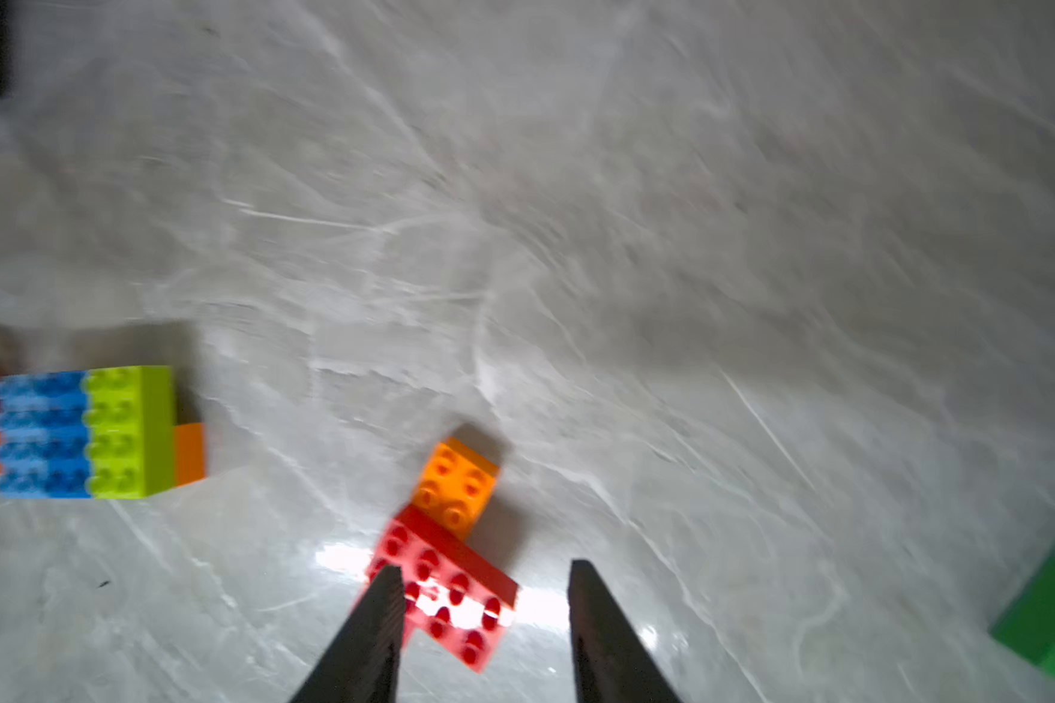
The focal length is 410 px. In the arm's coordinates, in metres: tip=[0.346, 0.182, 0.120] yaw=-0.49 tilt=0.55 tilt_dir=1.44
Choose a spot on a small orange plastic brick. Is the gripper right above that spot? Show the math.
Small orange plastic brick: at (461, 475)
Going straight down, the gripper lands at: (525, 476)
Offset right in the picture ≈ -0.028 m
Offset up in the picture ≈ 0.003 m
Picture right, in the arm's axes = (cos(yaw), sin(yaw)) = (cos(-0.49), sin(-0.49)) = (0.882, -0.471)
Picture up, in the arm's axes = (-sin(yaw), cos(yaw)) = (0.471, 0.882)
Move = offset right × picture right + offset up × picture up = -0.028 × (0.882, -0.471) + 0.003 × (0.471, 0.882) = (-0.023, 0.016) m
New position = tip + move = (0.346, 0.182) + (-0.023, 0.016) = (0.323, 0.198) m
Distance to move = √((-0.023)² + 0.016²) = 0.028 m
Lined up (within 0.02 m)? 0.028 ≥ 0.02, so no
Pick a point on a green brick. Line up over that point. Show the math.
Green brick: at (128, 418)
Going straight down, the gripper lands at: (525, 476)
Offset right in the picture ≈ -0.197 m
Offset up in the picture ≈ 0.027 m
Picture right, in the arm's axes = (cos(yaw), sin(yaw)) = (cos(-0.49), sin(-0.49)) = (0.882, -0.471)
Picture up, in the arm's axes = (-sin(yaw), cos(yaw)) = (0.471, 0.882)
Move = offset right × picture right + offset up × picture up = -0.197 × (0.882, -0.471) + 0.027 × (0.471, 0.882) = (-0.161, 0.117) m
New position = tip + move = (0.346, 0.182) + (-0.161, 0.117) = (0.185, 0.299) m
Distance to move = √((-0.161)² + 0.117²) = 0.199 m
Lined up to begin with (within 0.02 m)? 0.199 ≥ 0.02, so no
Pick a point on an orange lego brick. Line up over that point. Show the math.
Orange lego brick: at (188, 433)
Going straight down, the gripper lands at: (525, 476)
Offset right in the picture ≈ -0.192 m
Offset up in the picture ≈ 0.016 m
Picture right, in the arm's axes = (cos(yaw), sin(yaw)) = (cos(-0.49), sin(-0.49)) = (0.882, -0.471)
Picture up, in the arm's axes = (-sin(yaw), cos(yaw)) = (0.471, 0.882)
Move = offset right × picture right + offset up × picture up = -0.192 × (0.882, -0.471) + 0.016 × (0.471, 0.882) = (-0.162, 0.105) m
New position = tip + move = (0.346, 0.182) + (-0.162, 0.105) = (0.184, 0.287) m
Distance to move = √((-0.162)² + 0.105²) = 0.193 m
Lined up to begin with (within 0.02 m)? 0.193 ≥ 0.02, so no
